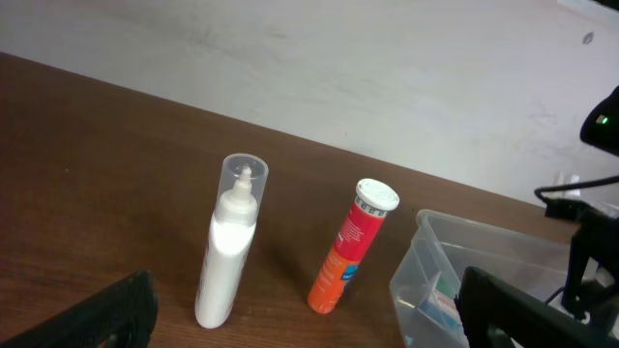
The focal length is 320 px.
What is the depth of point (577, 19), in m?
0.543
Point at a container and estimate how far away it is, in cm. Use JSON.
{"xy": [456, 243], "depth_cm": 32.7}
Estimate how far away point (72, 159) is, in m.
0.363
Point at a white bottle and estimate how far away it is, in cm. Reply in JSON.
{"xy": [246, 169], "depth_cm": 20.0}
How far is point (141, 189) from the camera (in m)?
0.358
